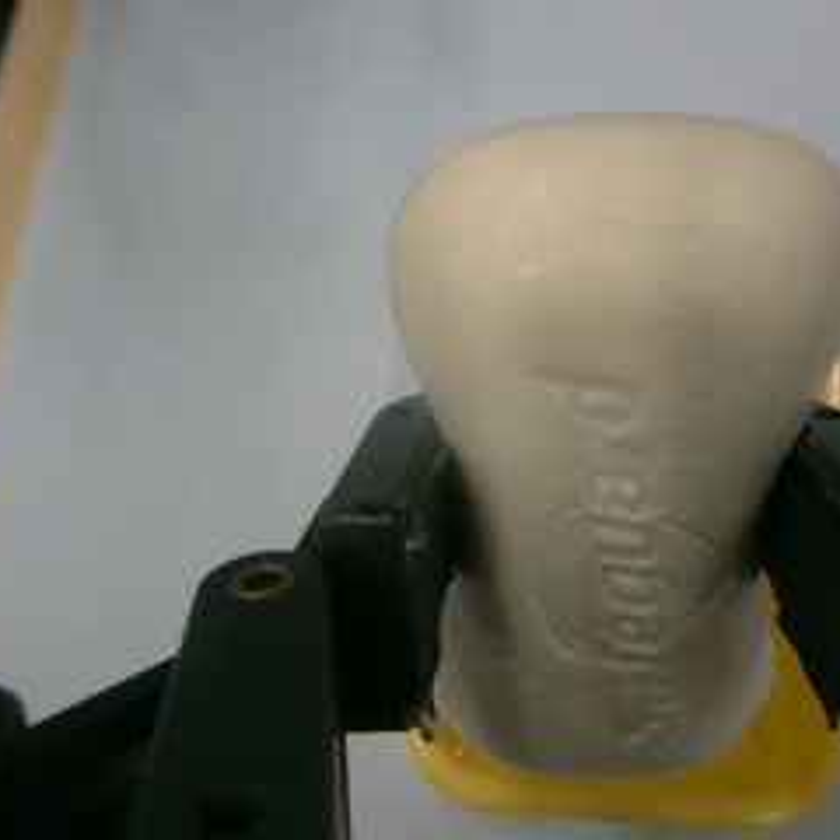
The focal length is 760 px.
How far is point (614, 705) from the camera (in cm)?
8.6
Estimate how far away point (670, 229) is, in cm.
6.8
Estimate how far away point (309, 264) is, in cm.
21.0
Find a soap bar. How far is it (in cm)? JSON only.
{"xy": [631, 246], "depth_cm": 6.8}
